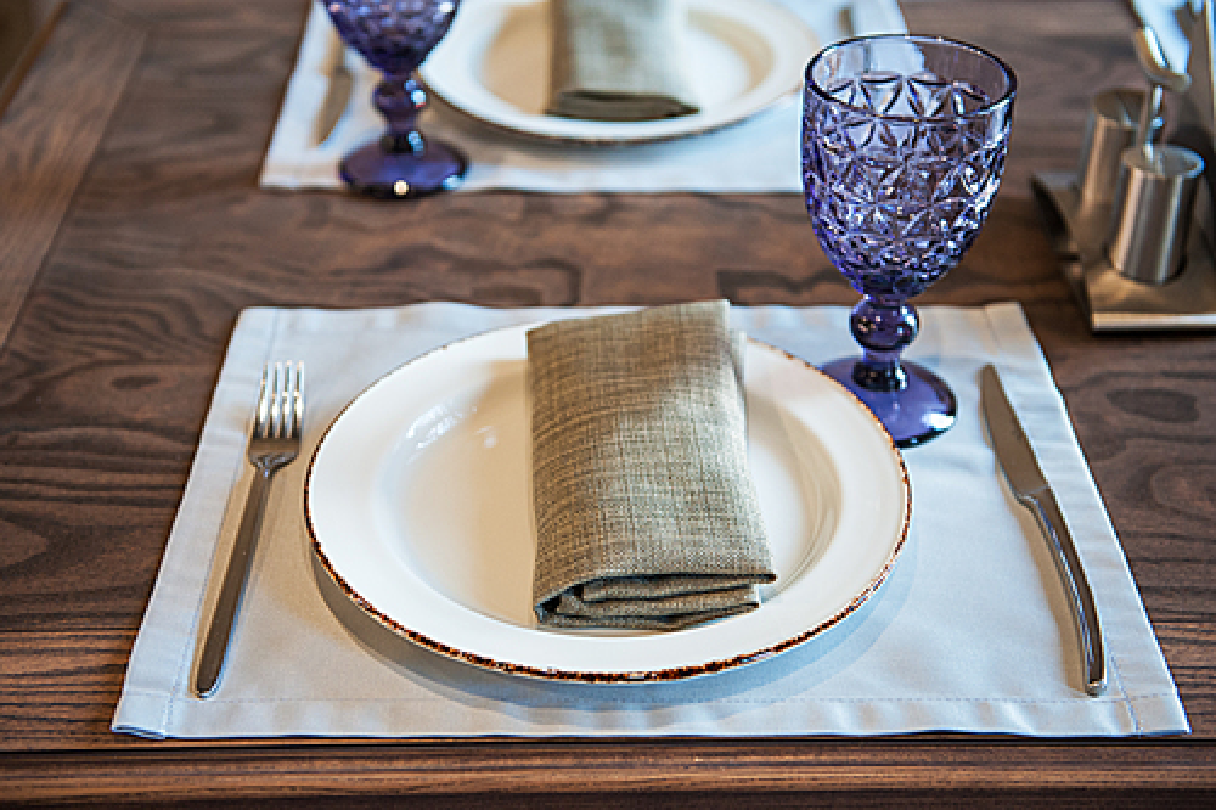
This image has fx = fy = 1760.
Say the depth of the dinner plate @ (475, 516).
Approx. 0.756 metres.
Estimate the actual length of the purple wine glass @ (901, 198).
Approx. 0.180 metres.
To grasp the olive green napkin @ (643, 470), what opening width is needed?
Approx. 0.088 metres.
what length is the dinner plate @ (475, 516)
Approx. 0.256 metres.
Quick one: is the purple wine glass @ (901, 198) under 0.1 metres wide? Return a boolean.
True
